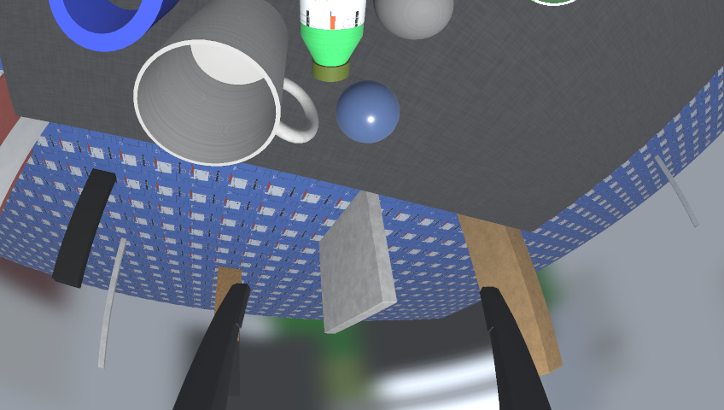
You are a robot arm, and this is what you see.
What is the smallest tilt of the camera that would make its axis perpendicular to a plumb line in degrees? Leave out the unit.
34
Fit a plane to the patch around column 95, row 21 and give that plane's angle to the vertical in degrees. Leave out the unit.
0
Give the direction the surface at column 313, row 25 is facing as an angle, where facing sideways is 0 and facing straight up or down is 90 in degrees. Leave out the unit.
55
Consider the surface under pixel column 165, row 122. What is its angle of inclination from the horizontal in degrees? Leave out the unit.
88
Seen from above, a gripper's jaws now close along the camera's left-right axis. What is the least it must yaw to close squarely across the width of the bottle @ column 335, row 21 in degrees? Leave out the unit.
9
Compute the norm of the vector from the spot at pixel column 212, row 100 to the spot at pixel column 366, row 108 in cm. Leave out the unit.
13
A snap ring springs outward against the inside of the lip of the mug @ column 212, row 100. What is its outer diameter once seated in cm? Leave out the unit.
9
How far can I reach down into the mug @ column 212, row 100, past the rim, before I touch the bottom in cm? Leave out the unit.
10
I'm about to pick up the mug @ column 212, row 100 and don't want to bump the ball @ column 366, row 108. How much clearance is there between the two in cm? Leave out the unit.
2
